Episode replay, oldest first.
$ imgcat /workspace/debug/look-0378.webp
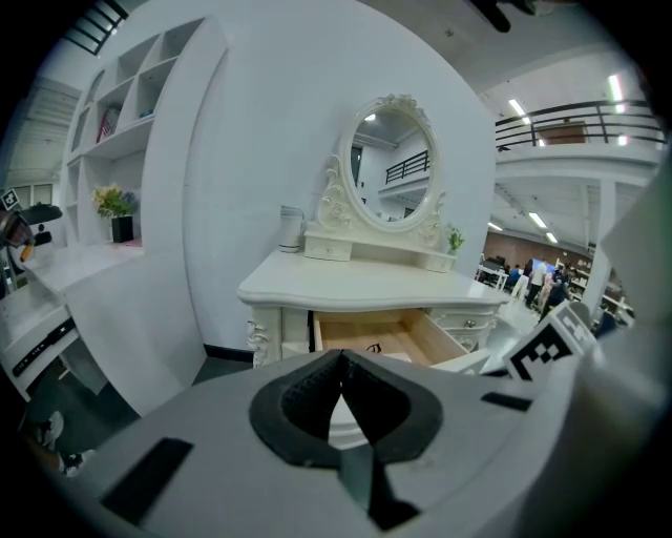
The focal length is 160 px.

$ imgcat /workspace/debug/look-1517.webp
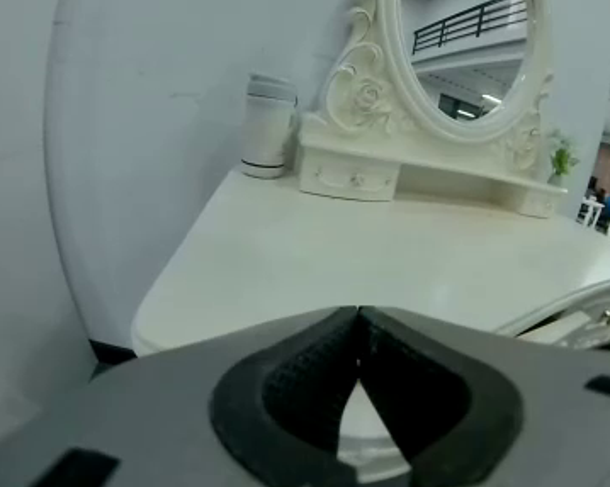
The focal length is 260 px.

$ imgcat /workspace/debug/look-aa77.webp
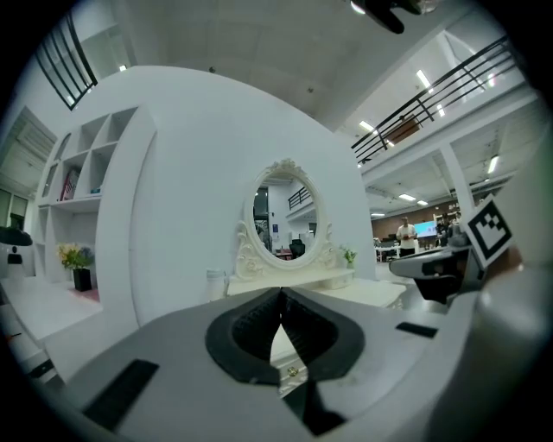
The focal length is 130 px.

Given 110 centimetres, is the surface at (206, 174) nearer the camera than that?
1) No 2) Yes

2)

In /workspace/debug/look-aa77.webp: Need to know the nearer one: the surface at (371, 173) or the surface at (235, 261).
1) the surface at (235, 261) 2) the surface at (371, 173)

1)

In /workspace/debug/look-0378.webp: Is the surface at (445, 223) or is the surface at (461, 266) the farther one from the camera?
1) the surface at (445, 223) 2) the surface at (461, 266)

2)

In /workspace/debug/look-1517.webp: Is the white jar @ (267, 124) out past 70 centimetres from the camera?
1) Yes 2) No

2)

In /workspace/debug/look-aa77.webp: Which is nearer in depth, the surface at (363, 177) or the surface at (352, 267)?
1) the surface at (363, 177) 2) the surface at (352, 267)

2)

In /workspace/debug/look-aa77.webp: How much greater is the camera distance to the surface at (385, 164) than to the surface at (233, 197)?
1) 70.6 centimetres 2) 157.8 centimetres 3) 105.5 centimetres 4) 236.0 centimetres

2)

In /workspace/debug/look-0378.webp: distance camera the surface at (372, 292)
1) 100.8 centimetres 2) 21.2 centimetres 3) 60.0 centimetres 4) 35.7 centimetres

4)

